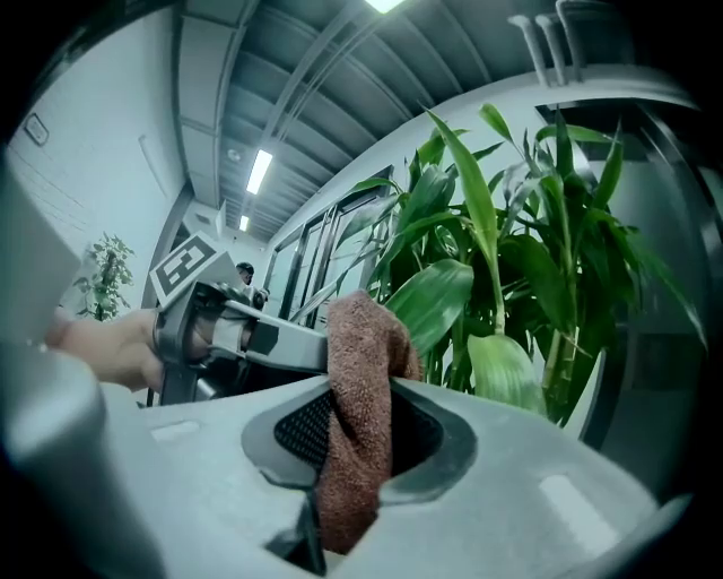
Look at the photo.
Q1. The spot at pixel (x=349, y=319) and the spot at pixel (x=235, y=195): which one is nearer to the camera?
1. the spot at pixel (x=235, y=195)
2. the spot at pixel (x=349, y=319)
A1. 2

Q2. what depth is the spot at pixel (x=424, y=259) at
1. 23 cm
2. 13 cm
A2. 1

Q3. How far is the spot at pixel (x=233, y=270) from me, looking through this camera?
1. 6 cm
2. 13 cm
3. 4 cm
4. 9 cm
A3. 2

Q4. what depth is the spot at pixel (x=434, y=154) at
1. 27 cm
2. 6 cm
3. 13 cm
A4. 1

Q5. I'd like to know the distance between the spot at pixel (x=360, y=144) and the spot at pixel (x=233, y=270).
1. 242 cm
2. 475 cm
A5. 1

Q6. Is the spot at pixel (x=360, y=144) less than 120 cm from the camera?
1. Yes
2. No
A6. 2

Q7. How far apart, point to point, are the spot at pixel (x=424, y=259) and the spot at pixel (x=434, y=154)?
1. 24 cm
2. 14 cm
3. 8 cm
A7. 1

